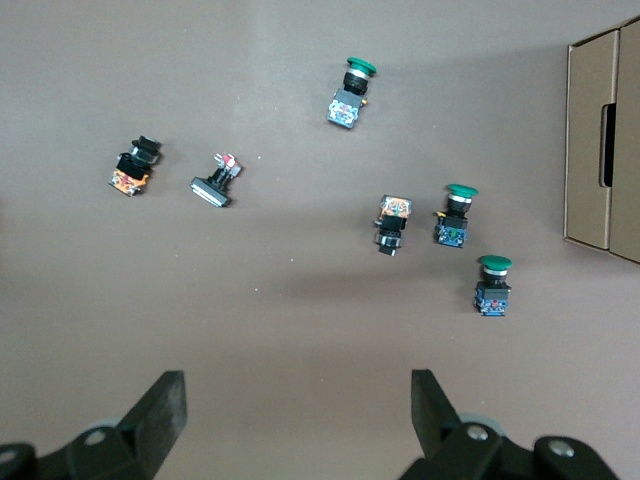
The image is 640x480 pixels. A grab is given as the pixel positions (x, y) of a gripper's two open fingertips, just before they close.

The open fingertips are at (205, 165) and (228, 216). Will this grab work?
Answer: Yes

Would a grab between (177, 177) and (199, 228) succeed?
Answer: No

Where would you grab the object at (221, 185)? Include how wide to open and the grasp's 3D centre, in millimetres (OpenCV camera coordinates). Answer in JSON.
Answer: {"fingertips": [[215, 147], [231, 212]], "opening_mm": 87, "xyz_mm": [-131, -80, 511]}

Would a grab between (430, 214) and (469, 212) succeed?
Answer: Yes

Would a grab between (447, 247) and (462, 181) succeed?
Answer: Yes

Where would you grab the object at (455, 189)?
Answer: [[428, 210], [471, 217]]

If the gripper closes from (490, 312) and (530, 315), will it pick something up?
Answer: No

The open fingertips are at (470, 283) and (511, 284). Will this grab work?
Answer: Yes

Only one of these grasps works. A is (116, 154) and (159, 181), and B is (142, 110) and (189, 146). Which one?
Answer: A

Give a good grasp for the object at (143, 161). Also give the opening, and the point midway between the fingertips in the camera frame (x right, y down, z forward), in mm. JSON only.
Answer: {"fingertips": [[117, 147], [161, 183]], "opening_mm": 73, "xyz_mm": [-243, -100, 511]}

